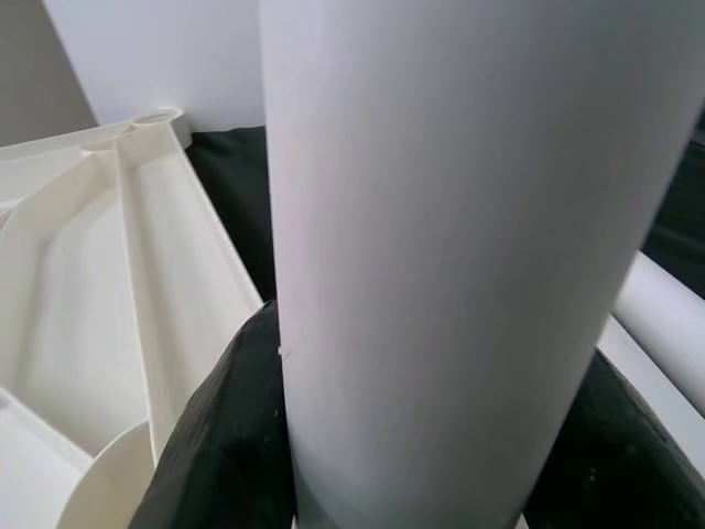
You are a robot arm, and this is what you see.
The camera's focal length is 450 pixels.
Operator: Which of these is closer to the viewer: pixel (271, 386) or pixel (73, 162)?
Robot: Pixel (271, 386)
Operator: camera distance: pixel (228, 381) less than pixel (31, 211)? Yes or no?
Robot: Yes
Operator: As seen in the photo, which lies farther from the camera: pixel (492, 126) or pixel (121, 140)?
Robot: Pixel (121, 140)
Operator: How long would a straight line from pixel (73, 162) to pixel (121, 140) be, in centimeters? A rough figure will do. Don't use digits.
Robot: Five centimetres
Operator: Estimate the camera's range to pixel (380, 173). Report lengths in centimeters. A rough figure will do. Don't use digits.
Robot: Five centimetres
